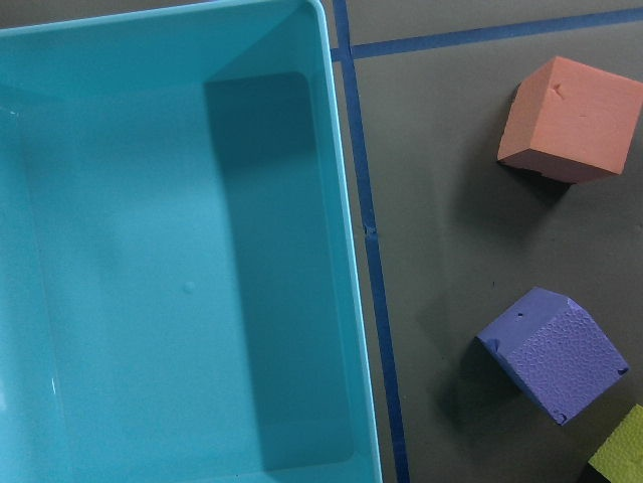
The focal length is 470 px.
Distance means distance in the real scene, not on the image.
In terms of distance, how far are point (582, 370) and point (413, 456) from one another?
0.143m

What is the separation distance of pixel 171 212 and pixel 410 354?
21.3 centimetres

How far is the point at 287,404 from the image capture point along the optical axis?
36.1 cm

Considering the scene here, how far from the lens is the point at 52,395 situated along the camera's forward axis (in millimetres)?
355

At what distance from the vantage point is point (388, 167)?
1.163 feet

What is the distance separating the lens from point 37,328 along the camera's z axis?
348 mm

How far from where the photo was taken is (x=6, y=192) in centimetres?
33.1

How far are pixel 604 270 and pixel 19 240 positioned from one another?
1.438 feet

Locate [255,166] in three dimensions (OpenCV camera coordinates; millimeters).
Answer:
(-50, -58, 352)

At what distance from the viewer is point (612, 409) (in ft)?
1.198

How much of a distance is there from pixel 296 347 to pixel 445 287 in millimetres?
123

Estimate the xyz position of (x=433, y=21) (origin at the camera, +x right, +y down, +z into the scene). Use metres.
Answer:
(0.083, -0.166, 0.350)

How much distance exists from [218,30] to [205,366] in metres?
0.237

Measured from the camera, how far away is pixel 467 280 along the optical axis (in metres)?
0.360

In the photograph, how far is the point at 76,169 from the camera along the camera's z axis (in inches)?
13.80

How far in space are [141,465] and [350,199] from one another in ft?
0.859

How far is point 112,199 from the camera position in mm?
352

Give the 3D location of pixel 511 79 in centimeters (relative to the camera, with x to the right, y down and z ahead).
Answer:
(14.3, -12.4, 35.2)
